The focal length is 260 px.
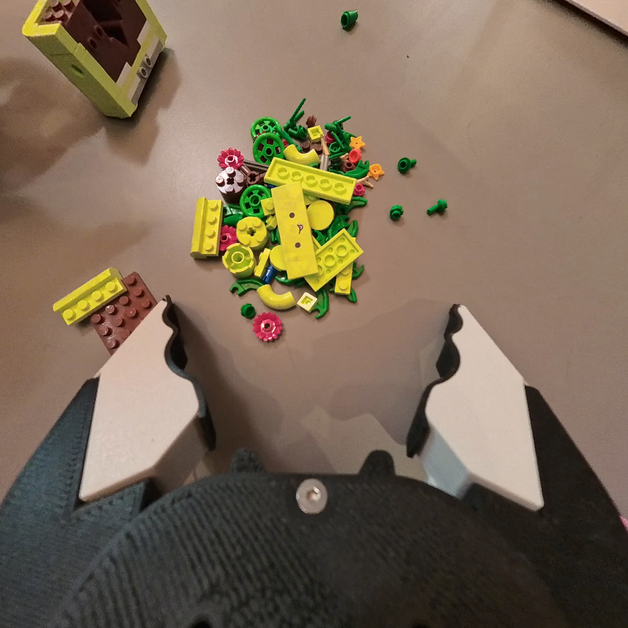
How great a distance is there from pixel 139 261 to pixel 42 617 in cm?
14.3

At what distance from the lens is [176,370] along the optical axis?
3.26 inches

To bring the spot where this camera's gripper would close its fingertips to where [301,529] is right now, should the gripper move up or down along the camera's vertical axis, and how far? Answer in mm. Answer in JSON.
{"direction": "down", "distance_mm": 52}

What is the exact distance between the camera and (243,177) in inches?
5.73

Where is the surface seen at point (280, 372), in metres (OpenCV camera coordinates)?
(-0.018, 0.030, 0.137)

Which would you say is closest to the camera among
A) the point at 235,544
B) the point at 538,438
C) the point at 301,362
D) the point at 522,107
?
the point at 235,544

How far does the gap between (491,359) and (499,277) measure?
83 mm

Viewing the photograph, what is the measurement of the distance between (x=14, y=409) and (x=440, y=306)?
22.6 cm

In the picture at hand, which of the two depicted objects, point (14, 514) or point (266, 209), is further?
point (266, 209)

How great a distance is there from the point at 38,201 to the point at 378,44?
0.236 metres

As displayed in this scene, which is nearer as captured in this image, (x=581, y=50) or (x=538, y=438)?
(x=538, y=438)

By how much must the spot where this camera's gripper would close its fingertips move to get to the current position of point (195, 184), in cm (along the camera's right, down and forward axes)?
(-7.1, -6.2, 0.4)

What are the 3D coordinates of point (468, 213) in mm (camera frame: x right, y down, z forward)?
(91, -59, 154)

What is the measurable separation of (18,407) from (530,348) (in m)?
0.265

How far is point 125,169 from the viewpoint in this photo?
15.8cm

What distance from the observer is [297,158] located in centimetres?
14.8

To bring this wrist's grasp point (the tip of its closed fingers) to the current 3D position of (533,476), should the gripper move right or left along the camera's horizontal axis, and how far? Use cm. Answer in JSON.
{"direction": "right", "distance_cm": 4.7}

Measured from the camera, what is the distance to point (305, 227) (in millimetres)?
132

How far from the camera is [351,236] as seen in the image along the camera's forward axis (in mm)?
148

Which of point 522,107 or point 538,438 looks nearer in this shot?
point 538,438

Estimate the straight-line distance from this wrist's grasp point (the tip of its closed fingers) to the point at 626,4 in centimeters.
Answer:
29.1

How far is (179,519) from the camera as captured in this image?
4.7 cm

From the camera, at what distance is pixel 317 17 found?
0.181 m

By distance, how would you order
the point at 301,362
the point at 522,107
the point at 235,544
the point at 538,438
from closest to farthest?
the point at 235,544, the point at 538,438, the point at 301,362, the point at 522,107

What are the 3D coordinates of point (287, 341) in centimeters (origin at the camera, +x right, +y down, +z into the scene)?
(-1.4, 1.4, 14.0)

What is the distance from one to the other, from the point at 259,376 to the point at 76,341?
0.098m

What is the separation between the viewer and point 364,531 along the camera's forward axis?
0.045 meters
